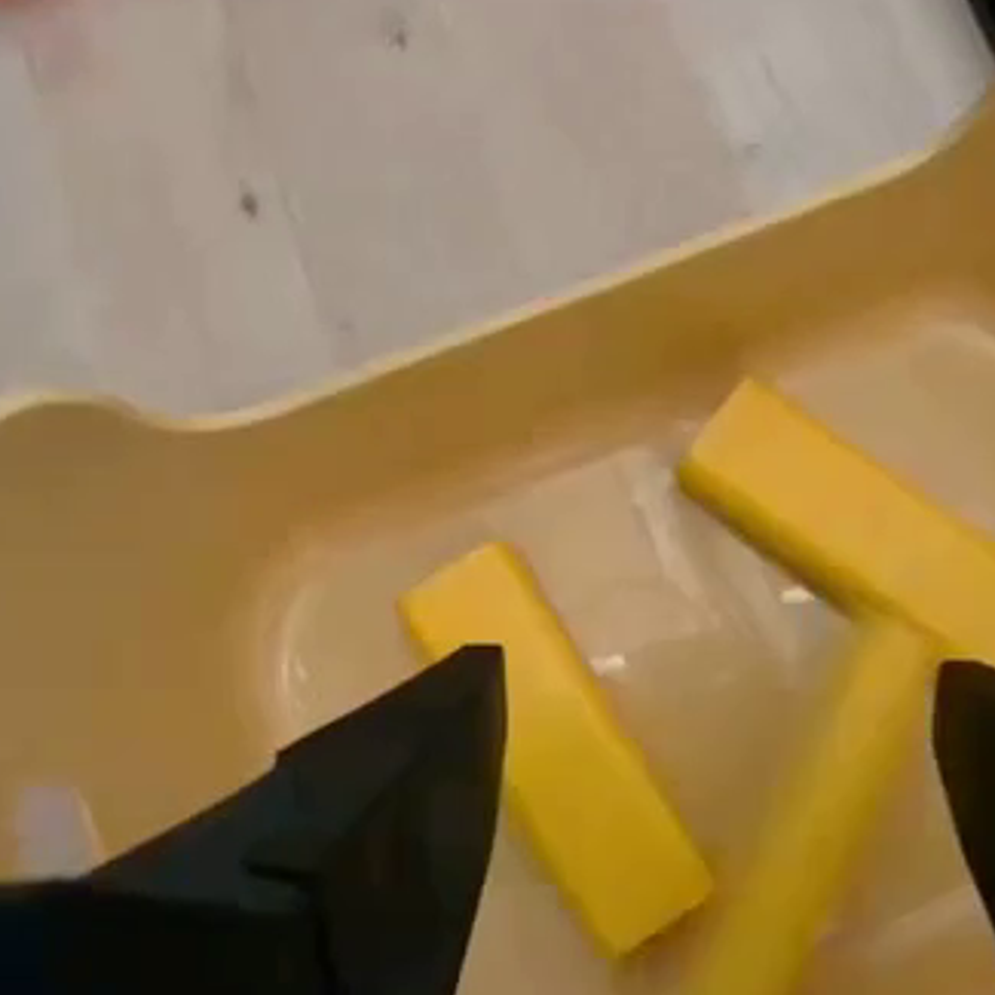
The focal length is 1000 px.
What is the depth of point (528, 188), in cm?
22.0
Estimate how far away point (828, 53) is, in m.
0.22
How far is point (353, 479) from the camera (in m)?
0.18
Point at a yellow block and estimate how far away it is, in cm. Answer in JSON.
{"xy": [607, 831], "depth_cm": 17.7}
